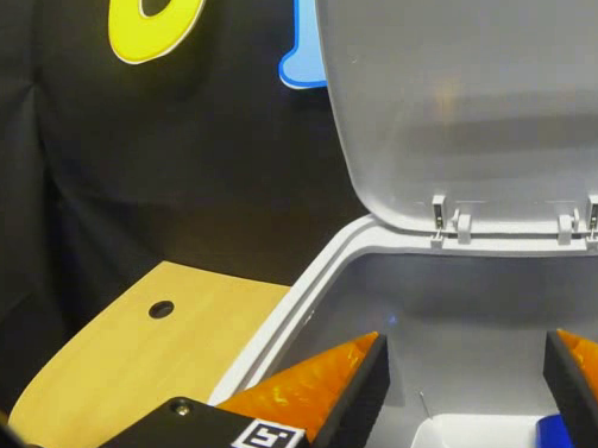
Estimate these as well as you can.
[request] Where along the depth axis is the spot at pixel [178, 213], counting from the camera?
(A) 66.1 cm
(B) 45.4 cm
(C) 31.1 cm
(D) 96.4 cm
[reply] A
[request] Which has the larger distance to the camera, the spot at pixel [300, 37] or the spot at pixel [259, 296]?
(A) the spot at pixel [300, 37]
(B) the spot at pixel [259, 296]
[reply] B
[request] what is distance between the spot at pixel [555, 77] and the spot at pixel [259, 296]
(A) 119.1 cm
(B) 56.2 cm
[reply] B
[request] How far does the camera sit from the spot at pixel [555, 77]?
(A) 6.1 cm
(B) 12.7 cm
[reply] B
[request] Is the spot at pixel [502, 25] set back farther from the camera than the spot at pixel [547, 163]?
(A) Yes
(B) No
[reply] B
